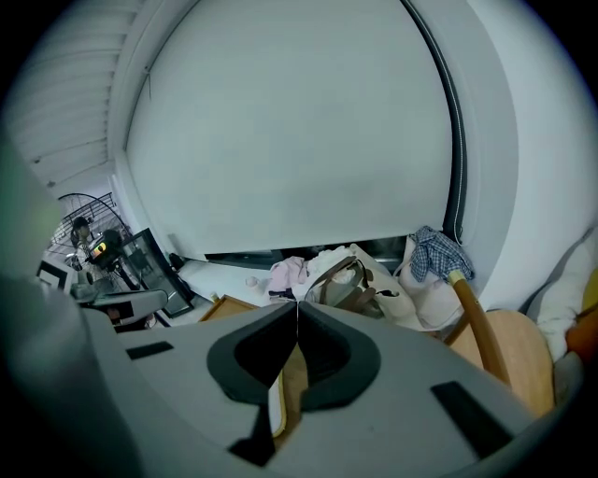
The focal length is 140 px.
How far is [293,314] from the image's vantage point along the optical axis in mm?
99

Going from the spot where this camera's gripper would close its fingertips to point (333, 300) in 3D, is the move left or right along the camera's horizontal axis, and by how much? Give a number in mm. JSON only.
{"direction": "right", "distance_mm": 139}

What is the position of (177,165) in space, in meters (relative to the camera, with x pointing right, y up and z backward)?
(-0.792, 0.462, -0.690)

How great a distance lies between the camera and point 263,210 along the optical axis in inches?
26.78

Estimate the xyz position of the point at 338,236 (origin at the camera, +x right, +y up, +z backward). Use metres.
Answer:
(0.184, 0.000, -0.642)

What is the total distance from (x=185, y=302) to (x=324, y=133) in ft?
7.106

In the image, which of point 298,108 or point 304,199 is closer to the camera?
point 298,108

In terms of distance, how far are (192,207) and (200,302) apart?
126.6 centimetres

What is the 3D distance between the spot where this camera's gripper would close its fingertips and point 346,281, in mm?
466

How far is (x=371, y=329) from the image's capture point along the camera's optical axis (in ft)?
0.211

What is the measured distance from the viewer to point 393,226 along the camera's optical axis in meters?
0.538

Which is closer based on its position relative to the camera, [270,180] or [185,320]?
[270,180]

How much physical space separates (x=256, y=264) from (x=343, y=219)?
782 millimetres

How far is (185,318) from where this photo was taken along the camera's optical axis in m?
1.284

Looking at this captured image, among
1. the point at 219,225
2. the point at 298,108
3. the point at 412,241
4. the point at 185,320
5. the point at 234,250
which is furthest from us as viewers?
the point at 185,320

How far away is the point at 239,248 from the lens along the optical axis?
89.5cm

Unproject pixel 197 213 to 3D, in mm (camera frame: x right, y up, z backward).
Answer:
(-701, 162, -849)

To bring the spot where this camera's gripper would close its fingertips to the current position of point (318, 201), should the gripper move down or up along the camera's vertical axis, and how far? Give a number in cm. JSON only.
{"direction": "up", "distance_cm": 20.3}

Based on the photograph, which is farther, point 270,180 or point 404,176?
point 270,180

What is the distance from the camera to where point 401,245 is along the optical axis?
0.732m

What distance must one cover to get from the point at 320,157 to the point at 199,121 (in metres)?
0.666

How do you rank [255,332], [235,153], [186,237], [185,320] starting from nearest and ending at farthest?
[255,332]
[235,153]
[186,237]
[185,320]

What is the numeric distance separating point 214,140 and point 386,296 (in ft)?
3.103

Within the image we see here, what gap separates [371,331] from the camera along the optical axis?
0.062m

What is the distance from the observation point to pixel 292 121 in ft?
1.433

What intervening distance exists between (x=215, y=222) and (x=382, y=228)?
0.946m

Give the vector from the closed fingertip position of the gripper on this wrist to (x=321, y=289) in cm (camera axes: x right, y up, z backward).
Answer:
(10.0, -16.4, -44.6)
